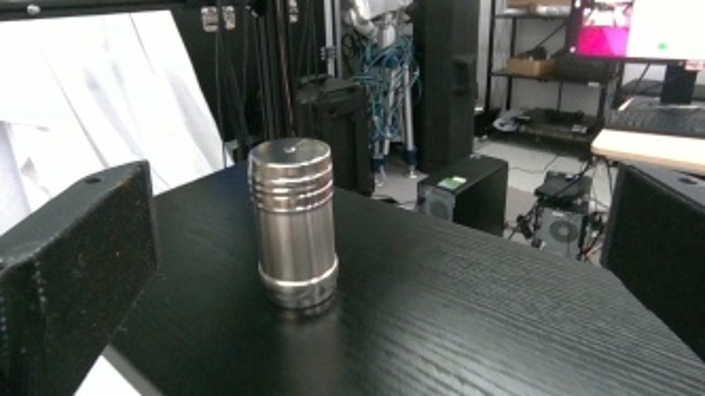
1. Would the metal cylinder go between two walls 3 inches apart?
yes
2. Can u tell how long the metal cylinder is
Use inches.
3.4 inches
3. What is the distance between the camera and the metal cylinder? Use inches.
8.3 inches
